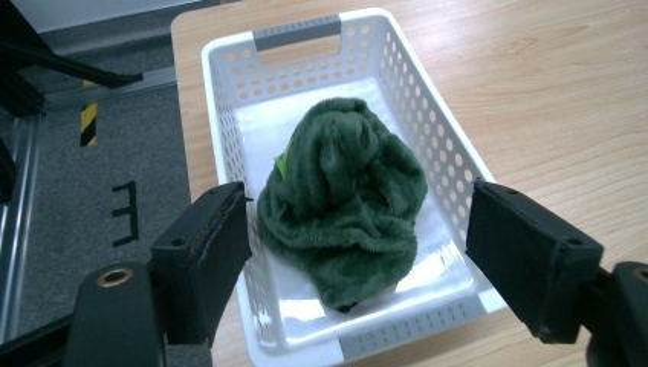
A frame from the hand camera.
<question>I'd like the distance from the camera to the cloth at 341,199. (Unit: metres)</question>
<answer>0.210 m</answer>
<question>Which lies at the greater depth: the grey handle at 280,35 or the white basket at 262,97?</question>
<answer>the white basket</answer>
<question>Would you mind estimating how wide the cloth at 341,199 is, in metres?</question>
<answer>0.117 m</answer>
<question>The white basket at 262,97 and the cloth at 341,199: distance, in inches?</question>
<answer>7.1 in</answer>
